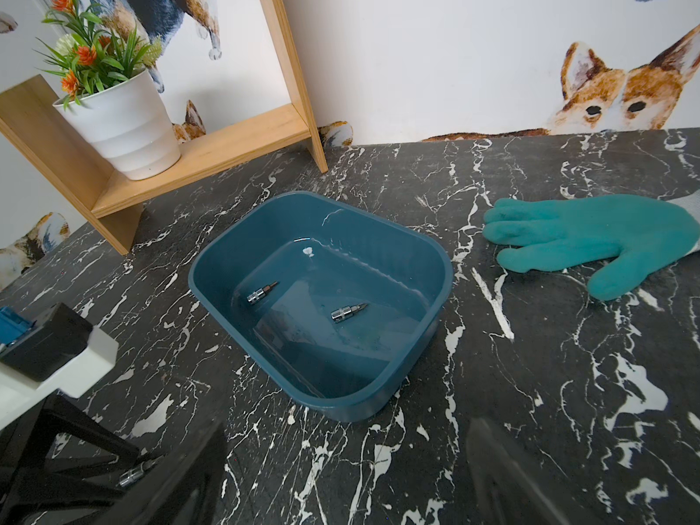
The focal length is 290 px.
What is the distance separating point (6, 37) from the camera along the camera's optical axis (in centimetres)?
53.3

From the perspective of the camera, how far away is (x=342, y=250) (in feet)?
1.179

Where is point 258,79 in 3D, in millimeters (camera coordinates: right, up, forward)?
(-181, 336, 581)

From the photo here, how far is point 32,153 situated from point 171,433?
1.279 ft

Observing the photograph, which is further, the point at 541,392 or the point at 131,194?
the point at 131,194

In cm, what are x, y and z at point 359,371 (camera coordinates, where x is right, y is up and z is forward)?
(0.8, -9.0, 25.9)

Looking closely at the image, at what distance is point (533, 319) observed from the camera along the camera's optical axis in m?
0.259

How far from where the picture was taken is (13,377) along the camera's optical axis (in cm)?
16.5

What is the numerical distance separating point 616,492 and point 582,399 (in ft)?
0.169

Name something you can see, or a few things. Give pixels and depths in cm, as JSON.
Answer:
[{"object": "desktop", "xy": [577, 363], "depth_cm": 22.8}, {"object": "knitted teal glove", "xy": [599, 241], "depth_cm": 27.6}, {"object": "storage box", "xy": [339, 407], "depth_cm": 18.1}]

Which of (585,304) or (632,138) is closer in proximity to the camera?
(585,304)

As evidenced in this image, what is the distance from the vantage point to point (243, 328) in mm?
311

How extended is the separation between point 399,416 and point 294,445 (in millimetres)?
86

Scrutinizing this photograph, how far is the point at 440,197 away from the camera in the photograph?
40.0 centimetres

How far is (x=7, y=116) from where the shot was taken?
1.181 ft

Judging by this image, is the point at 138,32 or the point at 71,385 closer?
the point at 71,385

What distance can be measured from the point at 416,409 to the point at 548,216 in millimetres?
232

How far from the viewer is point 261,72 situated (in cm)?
56.7
